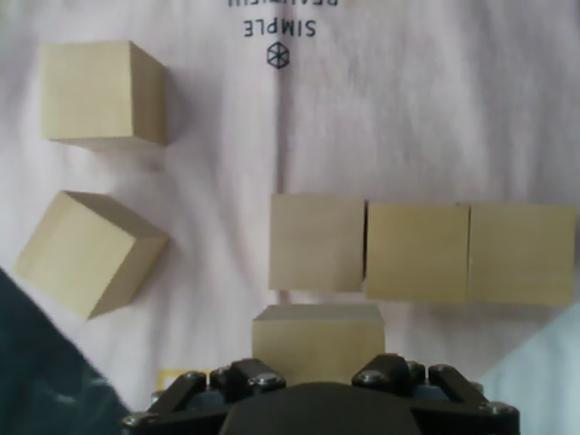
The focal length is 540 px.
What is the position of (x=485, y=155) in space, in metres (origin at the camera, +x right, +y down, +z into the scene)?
(0.138, -0.044, 0.376)

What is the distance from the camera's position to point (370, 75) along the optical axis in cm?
38.7

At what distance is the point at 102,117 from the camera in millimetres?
353

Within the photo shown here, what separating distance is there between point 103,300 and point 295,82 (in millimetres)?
196

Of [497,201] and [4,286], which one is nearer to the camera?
[497,201]

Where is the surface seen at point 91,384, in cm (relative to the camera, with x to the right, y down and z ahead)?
(-14.5, 12.3, 41.5)

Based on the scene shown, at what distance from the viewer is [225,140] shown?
1.311 ft

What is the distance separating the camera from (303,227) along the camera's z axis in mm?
337

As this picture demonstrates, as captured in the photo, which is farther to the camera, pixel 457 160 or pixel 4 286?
pixel 4 286

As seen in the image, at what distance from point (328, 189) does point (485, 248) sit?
12.0 cm

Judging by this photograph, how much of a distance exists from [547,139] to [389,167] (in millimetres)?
112

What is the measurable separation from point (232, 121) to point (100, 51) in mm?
96

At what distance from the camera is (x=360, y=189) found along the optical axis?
1.274 ft

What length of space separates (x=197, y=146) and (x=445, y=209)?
18.5 cm

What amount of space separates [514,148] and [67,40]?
0.331 m

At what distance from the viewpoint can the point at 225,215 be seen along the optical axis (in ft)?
1.314

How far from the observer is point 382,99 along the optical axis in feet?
1.266

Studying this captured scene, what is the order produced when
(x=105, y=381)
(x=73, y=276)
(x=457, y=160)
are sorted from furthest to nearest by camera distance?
1. (x=105, y=381)
2. (x=457, y=160)
3. (x=73, y=276)

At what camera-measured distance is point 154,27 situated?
40.3 centimetres

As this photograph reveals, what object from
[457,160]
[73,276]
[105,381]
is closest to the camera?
[73,276]

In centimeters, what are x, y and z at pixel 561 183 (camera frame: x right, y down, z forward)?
(18.9, -2.4, 37.0)

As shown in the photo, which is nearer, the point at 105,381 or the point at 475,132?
the point at 475,132

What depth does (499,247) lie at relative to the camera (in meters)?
0.321
